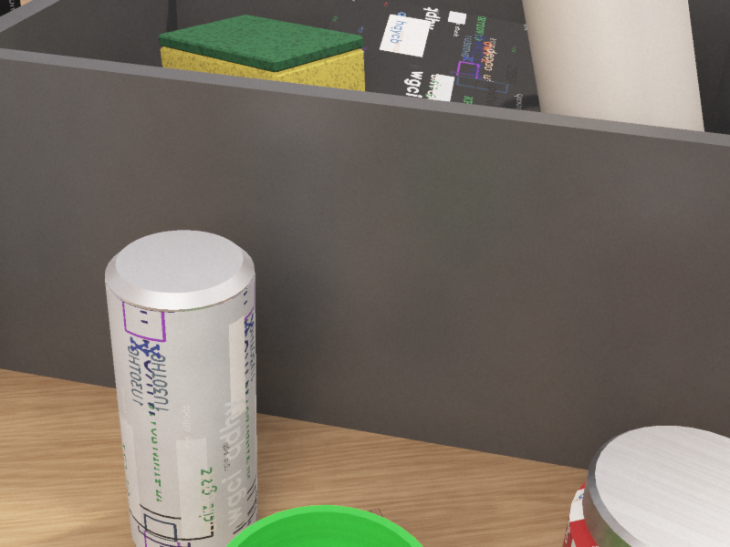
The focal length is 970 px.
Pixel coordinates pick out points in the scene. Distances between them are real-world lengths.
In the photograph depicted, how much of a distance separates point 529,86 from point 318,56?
0.424 ft

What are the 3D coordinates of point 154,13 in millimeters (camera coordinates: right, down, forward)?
(-134, -166, 615)

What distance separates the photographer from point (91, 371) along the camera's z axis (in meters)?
0.494

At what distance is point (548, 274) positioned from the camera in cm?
41.3

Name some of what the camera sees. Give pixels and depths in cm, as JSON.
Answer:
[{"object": "can", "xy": [185, 387], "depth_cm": 34.4}]

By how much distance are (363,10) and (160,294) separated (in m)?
0.303

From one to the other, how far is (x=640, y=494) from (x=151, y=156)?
0.813 feet

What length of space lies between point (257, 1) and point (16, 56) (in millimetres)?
247

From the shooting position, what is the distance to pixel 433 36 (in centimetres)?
56.0

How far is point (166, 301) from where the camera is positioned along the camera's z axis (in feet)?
1.073

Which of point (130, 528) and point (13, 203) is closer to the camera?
point (130, 528)

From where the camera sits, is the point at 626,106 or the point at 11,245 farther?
the point at 11,245

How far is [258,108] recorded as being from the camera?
0.402 m

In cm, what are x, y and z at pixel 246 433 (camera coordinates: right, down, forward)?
(-4.6, 6.2, 37.4)

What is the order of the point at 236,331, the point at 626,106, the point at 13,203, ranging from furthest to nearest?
the point at 13,203
the point at 626,106
the point at 236,331

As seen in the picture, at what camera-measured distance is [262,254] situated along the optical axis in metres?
0.437

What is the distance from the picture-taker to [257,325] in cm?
45.8

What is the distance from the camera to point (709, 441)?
327mm
